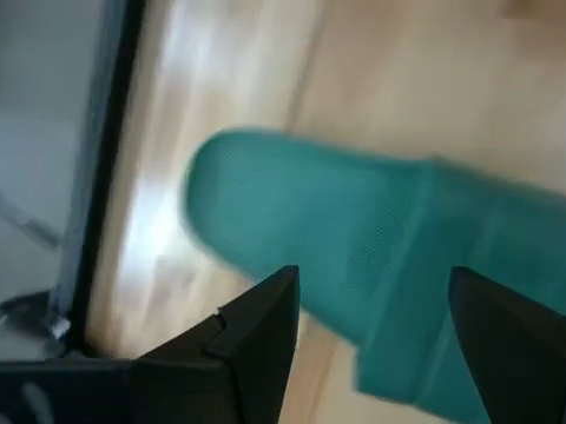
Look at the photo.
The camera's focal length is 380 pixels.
I need to line up with the teal slide located at (x=418, y=265). How far sideways? Right: 1.8 cm
how far is the teal slide located at (x=418, y=265) in front of gripper along the direction its pointing Around 3.0 cm
